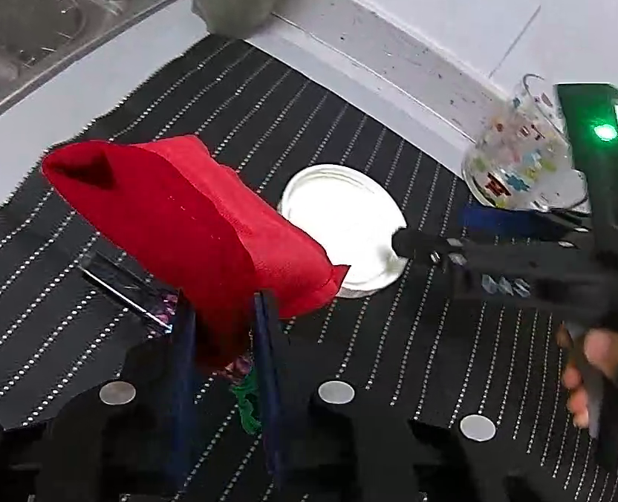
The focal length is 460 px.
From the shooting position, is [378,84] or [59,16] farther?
[378,84]

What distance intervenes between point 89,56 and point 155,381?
0.33 metres

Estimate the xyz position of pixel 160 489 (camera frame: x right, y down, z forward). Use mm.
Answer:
(-22, 40, 65)

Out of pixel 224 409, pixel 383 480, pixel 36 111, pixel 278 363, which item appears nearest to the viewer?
pixel 383 480

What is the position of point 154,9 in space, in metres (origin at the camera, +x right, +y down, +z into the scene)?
(-0.141, -0.229, 0.371)

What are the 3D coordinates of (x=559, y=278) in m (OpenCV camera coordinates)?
(0.113, 0.015, 0.183)

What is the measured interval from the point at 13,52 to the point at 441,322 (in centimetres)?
51.9

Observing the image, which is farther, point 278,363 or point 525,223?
point 525,223

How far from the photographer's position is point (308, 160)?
34.7 cm

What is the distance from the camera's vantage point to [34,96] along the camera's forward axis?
0.901ft

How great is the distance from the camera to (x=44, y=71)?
284 mm

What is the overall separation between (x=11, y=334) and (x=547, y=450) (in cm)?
38.3

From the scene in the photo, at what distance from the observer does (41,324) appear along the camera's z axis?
0.701ft

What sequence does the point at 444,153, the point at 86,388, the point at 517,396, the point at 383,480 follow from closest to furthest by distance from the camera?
the point at 383,480 → the point at 86,388 → the point at 517,396 → the point at 444,153

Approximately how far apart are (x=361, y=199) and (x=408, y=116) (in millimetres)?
152

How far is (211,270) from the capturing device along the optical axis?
0.370 ft

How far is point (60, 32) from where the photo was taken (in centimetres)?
35.1

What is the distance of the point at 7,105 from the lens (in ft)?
0.86

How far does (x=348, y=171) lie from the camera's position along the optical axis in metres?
0.33

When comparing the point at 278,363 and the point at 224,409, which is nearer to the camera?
the point at 278,363

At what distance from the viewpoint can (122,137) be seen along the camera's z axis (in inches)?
11.42

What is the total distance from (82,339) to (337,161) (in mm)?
232

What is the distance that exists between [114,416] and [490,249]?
0.609 ft
